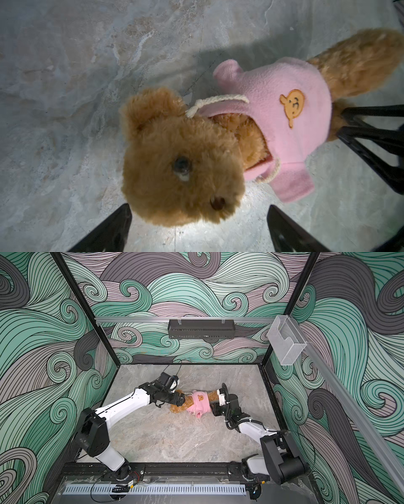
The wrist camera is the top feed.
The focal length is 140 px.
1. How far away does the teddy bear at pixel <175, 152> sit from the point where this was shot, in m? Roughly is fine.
0.12 m.
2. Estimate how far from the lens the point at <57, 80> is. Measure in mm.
194 mm.
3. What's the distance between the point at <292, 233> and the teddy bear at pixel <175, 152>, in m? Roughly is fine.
0.09 m.
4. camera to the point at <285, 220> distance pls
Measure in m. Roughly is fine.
0.08 m.
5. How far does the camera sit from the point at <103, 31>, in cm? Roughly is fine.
21 cm.
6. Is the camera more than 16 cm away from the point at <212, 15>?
Yes.
